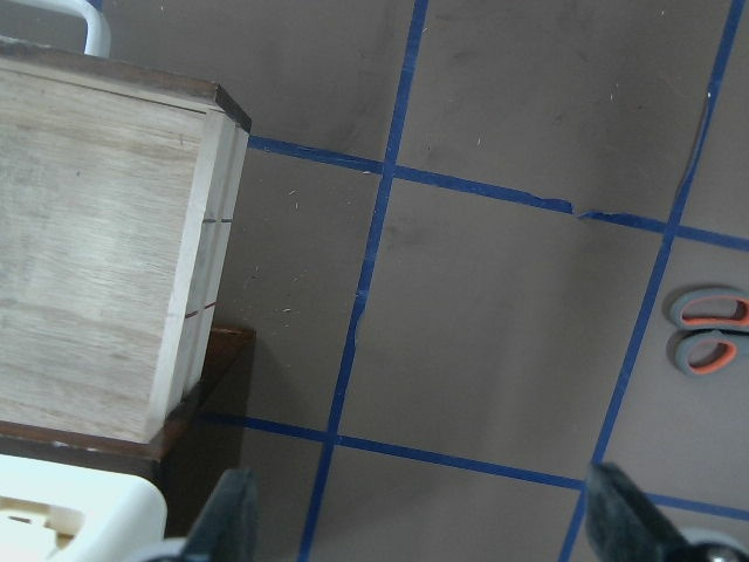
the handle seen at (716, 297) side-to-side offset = Right: 275 millimeters.
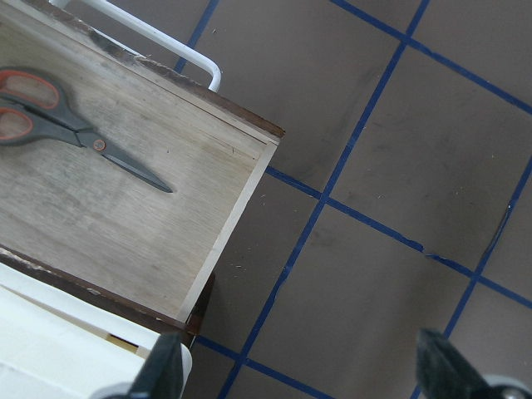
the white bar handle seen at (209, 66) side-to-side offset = Left: 68 millimeters.
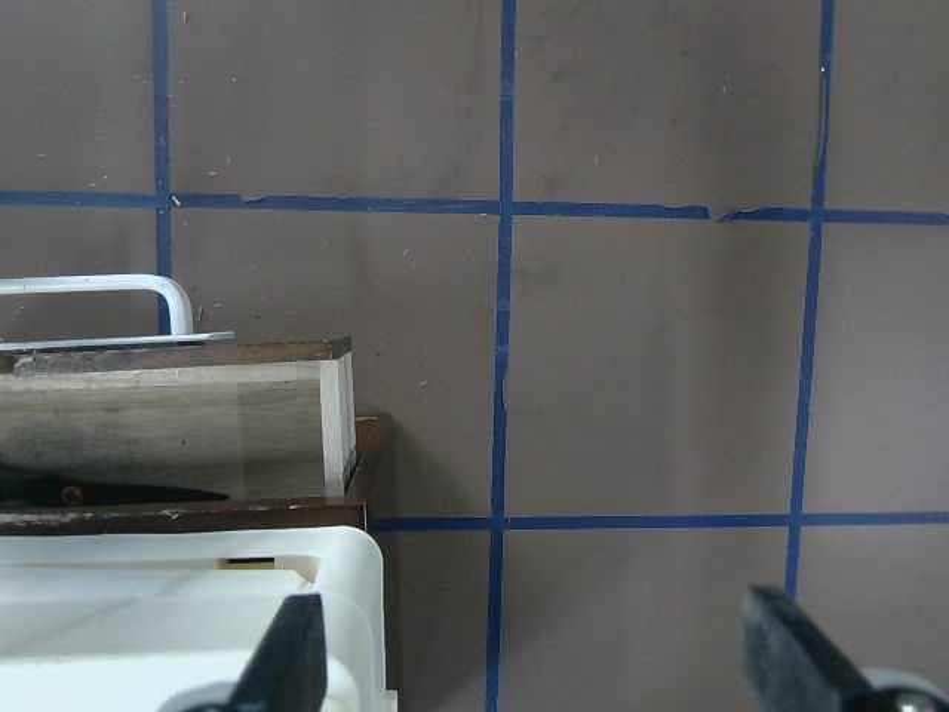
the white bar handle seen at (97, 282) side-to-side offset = Left: 286 millimeters.
